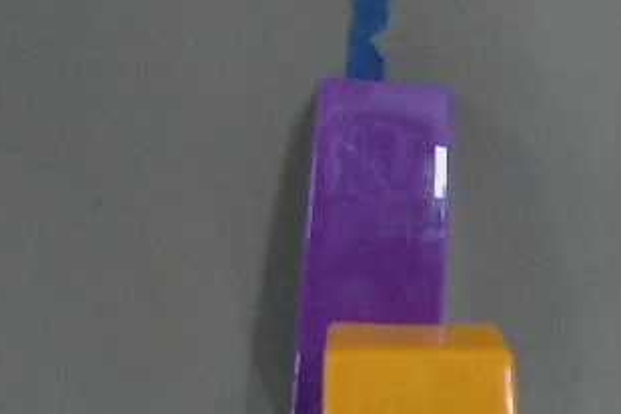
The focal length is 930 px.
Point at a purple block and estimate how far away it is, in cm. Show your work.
Location: (379, 145)
Opposite edges: (301, 301), (441, 312)
Span in pixels = √((441 - 301)² + (312 - 301)²) = 140 px
True span ≈ 3.1 cm
Depth = focal length × true span / span in pixels = 930 × 3.1 / 140 = 20.6 cm
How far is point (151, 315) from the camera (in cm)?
23.3
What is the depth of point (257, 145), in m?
0.23
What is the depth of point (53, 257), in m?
0.23
